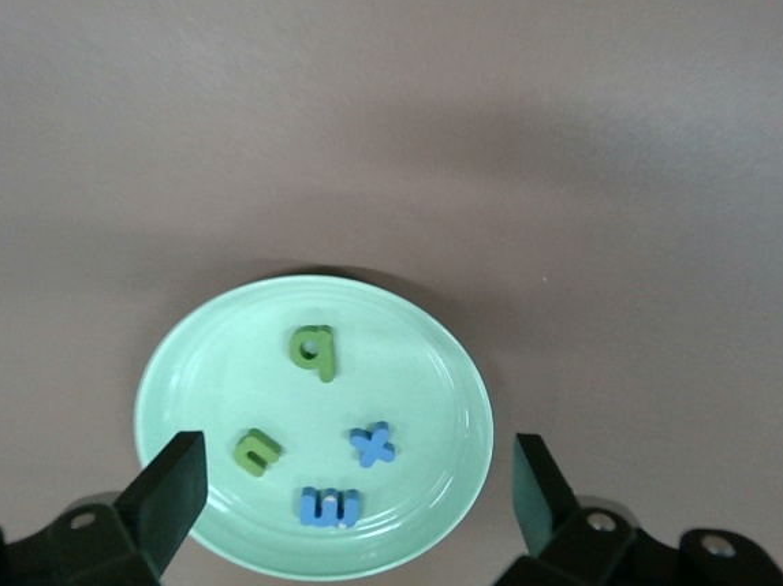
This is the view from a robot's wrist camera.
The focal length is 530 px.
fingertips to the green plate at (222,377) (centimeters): 16.8
